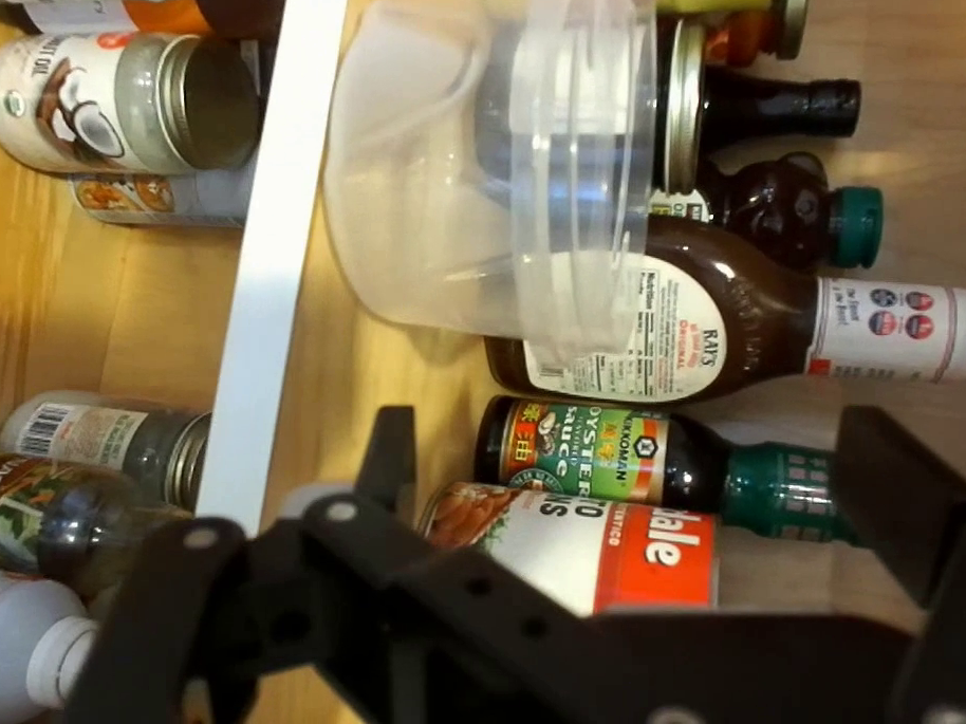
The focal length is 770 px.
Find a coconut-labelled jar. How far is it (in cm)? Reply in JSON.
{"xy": [129, 101], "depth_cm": 39.9}
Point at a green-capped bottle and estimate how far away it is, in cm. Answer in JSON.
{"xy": [590, 450], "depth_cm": 35.1}
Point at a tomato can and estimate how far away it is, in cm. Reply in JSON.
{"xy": [613, 556], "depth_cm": 28.4}
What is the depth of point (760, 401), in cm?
41.8
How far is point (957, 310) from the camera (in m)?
0.317
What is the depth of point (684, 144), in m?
0.308
